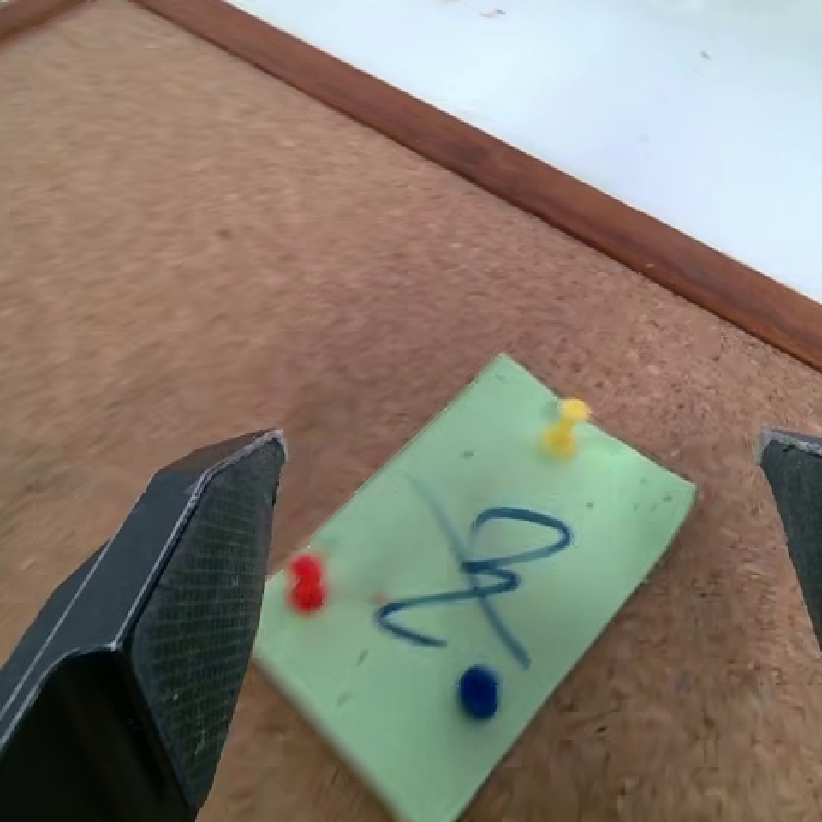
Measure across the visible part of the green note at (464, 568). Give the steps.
True span: about 6.9 cm
Edge pixels: (331, 740), (552, 457)
Apparent span = sqrt((552 - 331)^2 + (740 - 457)^2) = 359 px
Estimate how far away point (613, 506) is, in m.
0.14
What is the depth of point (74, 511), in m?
0.13
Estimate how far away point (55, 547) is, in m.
0.13
